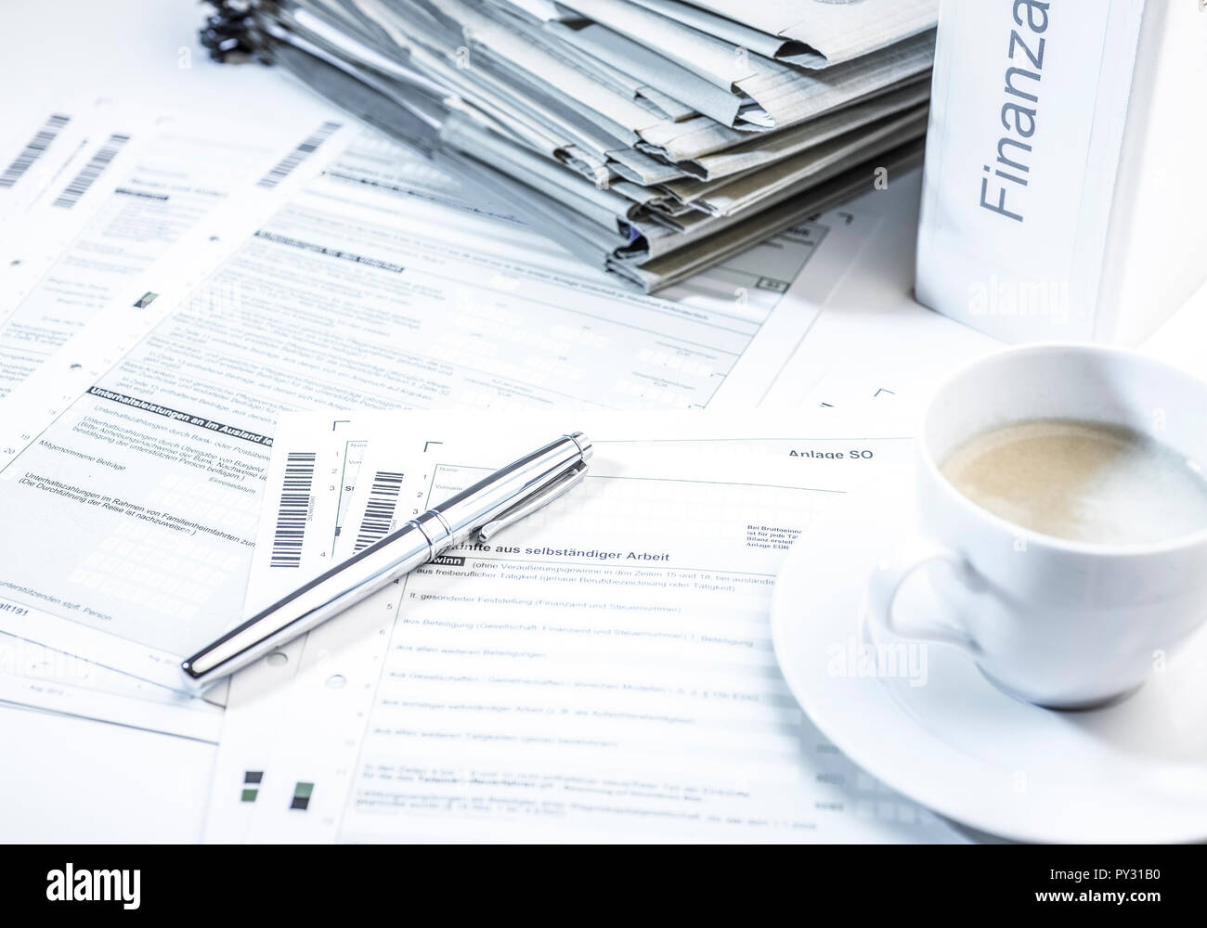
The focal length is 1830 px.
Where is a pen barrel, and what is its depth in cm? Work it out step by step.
Location: (395, 555)
Endpoints: (185, 678), (590, 443)
Span in the image = √((590 - 185)² + (678 - 443)²) = 468 px
Actual span ≈ 12.7 cm
Depth = focal length · actual span / span in the image = 1830 · 12.7 / 468 = 49.7 cm
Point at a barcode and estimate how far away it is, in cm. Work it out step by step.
Location: (292, 509)
Endpoints: (284, 566), (302, 451)
Span in the image = √((302 - 284)² + (566 - 451)²) = 116 px
Actual span ≈ 3.3 cm
Depth = focal length · actual span / span in the image = 1830 · 3.3 / 116 = 52.1 cm
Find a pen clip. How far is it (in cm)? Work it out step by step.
Location: (535, 501)
Endpoints: (478, 537), (586, 467)
Span in the image = √((586 - 478)² + (537 - 467)²) = 129 px
Actual span ≈ 3.6 cm
Depth = focal length · actual span / span in the image = 1830 · 3.6 / 129 = 51.1 cm
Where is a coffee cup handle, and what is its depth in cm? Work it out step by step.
Location: (897, 579)
Endpoints: (892, 553), (974, 654)
Span in the image = √((974 - 892)² + (654 - 553)²) = 130 px
Actual span ≈ 3.1 cm
Depth = focal length · actual span / span in the image = 1830 · 3.1 / 130 = 43.6 cm
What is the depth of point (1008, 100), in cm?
53.5
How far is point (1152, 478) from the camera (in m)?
0.45
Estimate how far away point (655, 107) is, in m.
0.59
